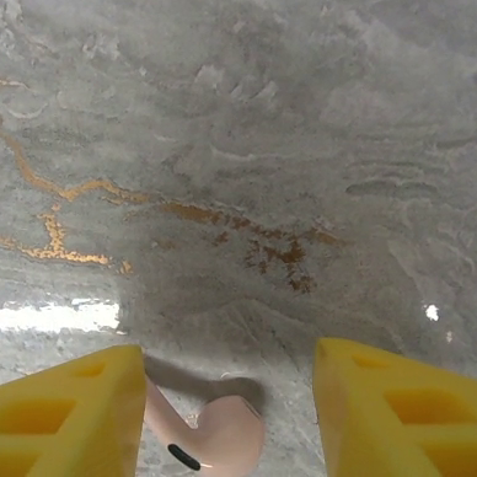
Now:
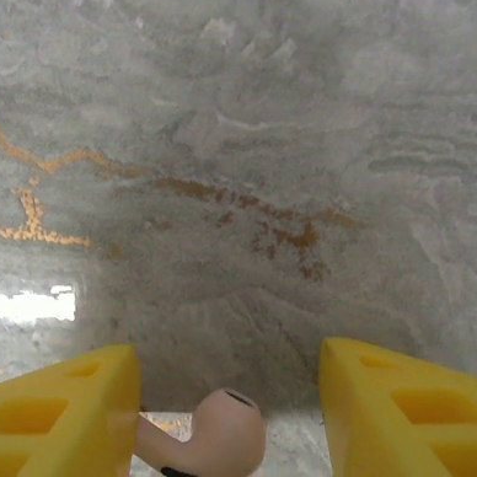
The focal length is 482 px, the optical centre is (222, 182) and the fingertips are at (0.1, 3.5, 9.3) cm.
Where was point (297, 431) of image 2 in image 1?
[293, 430]
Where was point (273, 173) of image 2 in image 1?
[262, 198]
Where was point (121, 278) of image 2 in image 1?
[132, 291]
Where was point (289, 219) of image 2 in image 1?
[278, 238]
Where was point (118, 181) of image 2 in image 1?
[128, 206]
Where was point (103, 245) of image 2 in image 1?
[116, 262]
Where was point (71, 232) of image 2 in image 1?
[89, 252]
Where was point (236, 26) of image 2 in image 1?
[225, 71]
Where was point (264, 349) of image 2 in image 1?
[260, 355]
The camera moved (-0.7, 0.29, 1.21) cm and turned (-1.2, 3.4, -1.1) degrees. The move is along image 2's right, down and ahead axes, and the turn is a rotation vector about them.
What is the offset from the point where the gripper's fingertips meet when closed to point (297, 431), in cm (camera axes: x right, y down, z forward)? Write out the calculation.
Same point in image 1: (293, 430)
Lens distortion: small
With the camera's turn undone = (293, 430) rotated by (1.2, -3.4, 1.1) degrees = (259, 417)
Parallax in x = 259 - 297 = -38 px
Pixels from centre = 259 - 222 = 37 px
Depth = (focal length · move right - pixels from centre · move ahead) / parallax = (482 · (-0.7) - 37 · 1.21) / (-38) = (-337.4 - 44.77) / (-38) = -382.17 / (-38) = 10.1 cm
Right of the camera = (x - centre x) · depth / focal length = (297 - 222) · 10.1 / 482 = 1.6 cm
Down from the camera = (y - centre y) · depth / focal length = (431 - 182) · 10.1 / 482 = 5.2 cm
From the fingertips = (right, down, depth) - fingertips = (1.6, 5.2, 10.1) - (0.1, 3.5, 9.3) = (1.5, 1.7, 0.8) cm
Between the fingers? no
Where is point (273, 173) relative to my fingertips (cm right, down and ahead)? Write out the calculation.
Same point in image 1: (262, 198)
Lens distortion: small
With the camera's turn undone = (262, 198) rotated by (1.2, -3.4, 1.1) degrees = (233, 188)
Parallax in x = 233 - 273 = -40 px
Pixels from centre = 233 - 222 = 11 px
Depth = (focal length · move right - pixels from centre · move ahead) / parallax = (482 · (-0.7) - 11 · 1.21) / (-40) = (-337.4 - 13.31) / (-40) = -350.71 / (-40) = 8.8 cm
Right of the camera = (x - centre x) · depth / focal length = (273 - 222) · 8.8 / 482 = 0.9 cm
Down from the camera = (y - centre y) · depth / focal length = (173 - 182) · 8.8 / 482 = -0.2 cm
From the fingertips = (right, down, depth) - fingertips = (0.9, -0.2, 8.8) - (0.1, 3.5, 9.3) = (0.8, -3.7, -0.5) cm
Between the fingers? no
